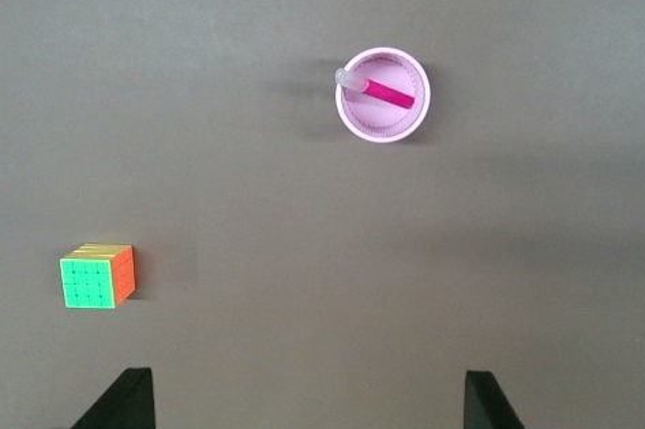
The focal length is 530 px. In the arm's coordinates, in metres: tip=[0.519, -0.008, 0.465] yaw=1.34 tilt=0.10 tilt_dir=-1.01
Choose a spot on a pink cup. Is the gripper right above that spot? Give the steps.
Pink cup: pixel (383, 134)
Going straight down, the gripper lands at: (360, 194)
Gap right in the picture ≈ 0.026 m
Gap up in the picture ≈ 0.071 m
Picture right, in the arm's axes = (cos(yaw), sin(yaw)) = (cos(1.34), sin(1.34)) = (0.229, 0.973)
Picture up, in the arm's axes = (-sin(yaw), cos(yaw)) = (-0.973, 0.229)
Move = gap right × picture right + gap up × picture up = 0.026 × (0.229, 0.973) + 0.071 × (-0.973, 0.229) = (-0.063, 0.042) m
Target = tip + move = (0.519, -0.008) + (-0.063, 0.042) = (0.456, 0.034) m
Length of the move = √((-0.063)² + 0.042²) = 0.076 m
Lined up (within 0.02 m)? 0.076 ≥ 0.02, so no
